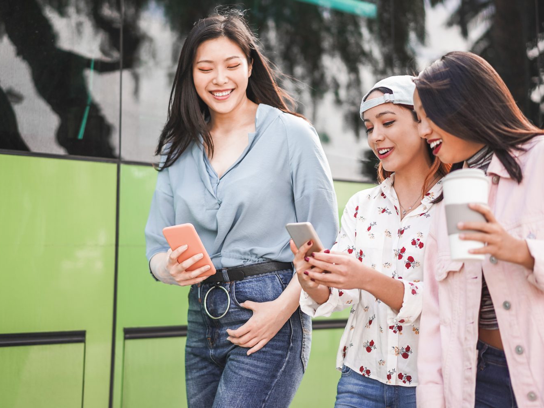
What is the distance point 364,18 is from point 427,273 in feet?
7.46

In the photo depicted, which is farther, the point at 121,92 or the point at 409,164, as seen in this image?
the point at 121,92

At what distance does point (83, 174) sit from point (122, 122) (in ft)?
1.07

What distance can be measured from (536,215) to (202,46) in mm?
1312

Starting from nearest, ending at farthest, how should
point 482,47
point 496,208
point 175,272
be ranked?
point 496,208 → point 175,272 → point 482,47

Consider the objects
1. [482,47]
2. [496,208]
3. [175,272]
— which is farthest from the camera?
[482,47]

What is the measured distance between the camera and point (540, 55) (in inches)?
157

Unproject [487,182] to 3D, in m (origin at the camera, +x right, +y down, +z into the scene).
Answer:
(0.47, -0.05, 1.33)

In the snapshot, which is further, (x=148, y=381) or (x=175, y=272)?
(x=148, y=381)

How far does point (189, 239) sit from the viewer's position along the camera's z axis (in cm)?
194

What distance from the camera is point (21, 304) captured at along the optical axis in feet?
8.72

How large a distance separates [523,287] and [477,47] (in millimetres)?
2790

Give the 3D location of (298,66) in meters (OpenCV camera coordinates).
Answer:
(0.15, -0.79, 3.46)

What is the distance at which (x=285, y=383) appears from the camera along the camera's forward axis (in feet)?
6.80

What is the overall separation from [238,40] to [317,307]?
3.36ft

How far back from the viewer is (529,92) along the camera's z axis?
3.98m

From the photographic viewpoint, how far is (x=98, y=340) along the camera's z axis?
2829 mm

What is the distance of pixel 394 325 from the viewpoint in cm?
192

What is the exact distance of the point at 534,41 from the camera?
13.1 feet

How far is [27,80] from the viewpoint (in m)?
2.74

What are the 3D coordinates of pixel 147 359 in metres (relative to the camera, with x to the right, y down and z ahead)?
(-0.61, 0.76, 2.95)

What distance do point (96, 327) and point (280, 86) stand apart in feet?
5.41

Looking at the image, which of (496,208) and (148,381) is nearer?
(496,208)
